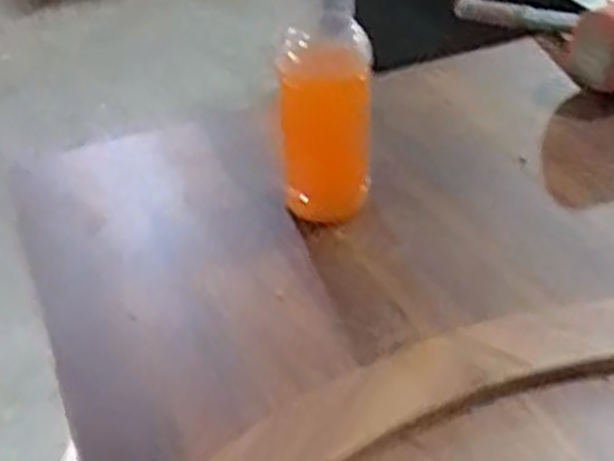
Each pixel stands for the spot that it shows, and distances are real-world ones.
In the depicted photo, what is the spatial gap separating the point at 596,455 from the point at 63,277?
0.373 m

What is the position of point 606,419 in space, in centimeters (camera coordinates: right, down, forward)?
(16.3, 10.2, 48.2)

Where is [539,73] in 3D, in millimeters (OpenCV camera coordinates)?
(206, -139, 773)

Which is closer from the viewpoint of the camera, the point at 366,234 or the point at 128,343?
the point at 128,343

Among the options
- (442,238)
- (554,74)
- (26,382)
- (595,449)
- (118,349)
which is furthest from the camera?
(26,382)

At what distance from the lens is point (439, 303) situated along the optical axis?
573 mm

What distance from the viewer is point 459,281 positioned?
1.929 feet

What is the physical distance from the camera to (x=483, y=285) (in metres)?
0.578

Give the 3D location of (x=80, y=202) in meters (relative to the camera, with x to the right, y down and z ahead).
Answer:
(-0.183, -0.023, 0.704)

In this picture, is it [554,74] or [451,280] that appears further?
[554,74]

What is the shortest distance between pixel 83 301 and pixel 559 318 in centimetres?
31.2

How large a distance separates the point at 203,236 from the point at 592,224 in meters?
0.285

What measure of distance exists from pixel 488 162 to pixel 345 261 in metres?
0.197

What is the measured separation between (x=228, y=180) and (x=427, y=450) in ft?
1.029

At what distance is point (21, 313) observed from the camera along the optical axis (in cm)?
201.7

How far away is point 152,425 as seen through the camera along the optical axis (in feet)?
1.655

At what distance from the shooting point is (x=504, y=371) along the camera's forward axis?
1.609 ft

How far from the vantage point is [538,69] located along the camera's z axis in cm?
78.3

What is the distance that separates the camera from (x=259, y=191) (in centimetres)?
68.5

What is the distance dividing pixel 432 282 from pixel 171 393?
0.188m

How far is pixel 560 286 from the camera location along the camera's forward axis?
0.572 metres

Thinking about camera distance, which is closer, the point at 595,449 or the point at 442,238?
the point at 595,449

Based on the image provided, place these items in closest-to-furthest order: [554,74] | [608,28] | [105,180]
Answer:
[105,180] → [554,74] → [608,28]
